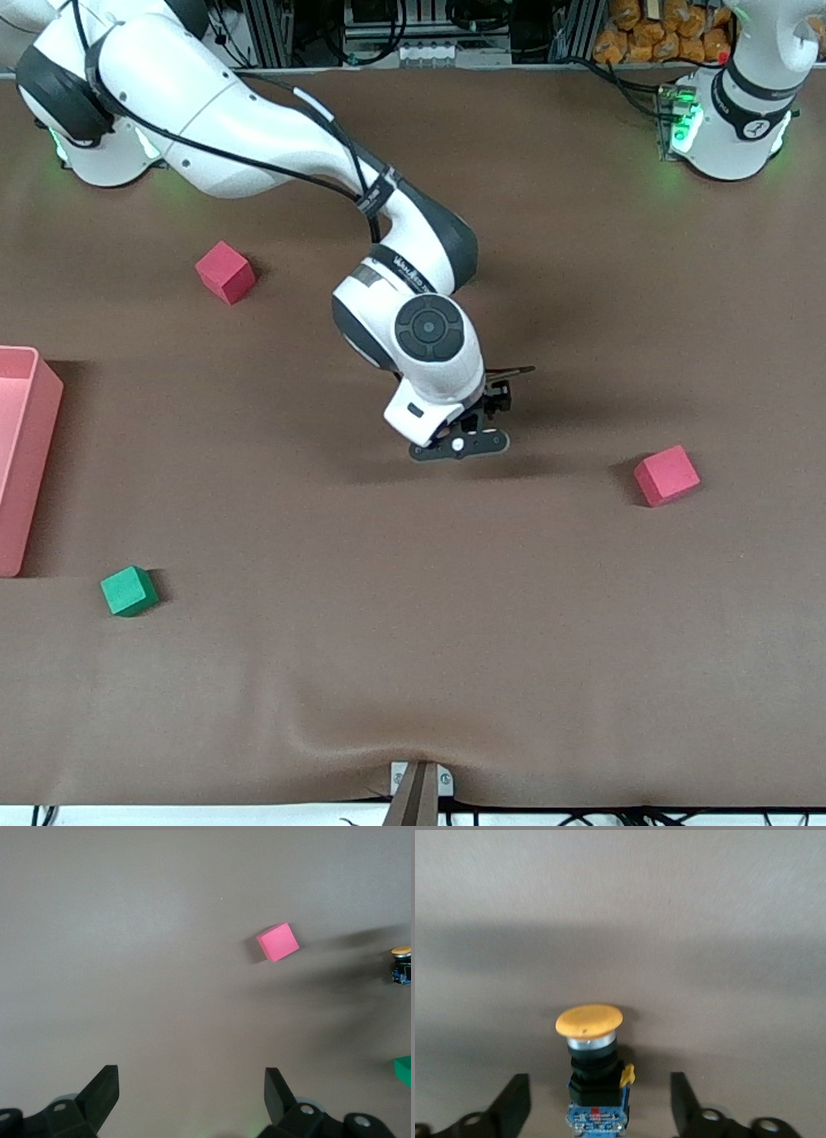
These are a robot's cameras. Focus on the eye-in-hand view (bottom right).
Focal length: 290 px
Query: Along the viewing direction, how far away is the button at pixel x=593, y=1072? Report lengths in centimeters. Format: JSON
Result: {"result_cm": 16.0}
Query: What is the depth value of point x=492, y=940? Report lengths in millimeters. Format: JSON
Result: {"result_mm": 181}
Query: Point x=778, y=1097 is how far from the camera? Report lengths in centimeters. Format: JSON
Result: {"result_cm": 18.2}
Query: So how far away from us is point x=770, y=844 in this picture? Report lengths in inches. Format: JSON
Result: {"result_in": 6.0}
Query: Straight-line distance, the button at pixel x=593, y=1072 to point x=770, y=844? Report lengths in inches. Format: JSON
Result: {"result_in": 6.2}
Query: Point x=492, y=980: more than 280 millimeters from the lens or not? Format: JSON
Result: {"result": false}
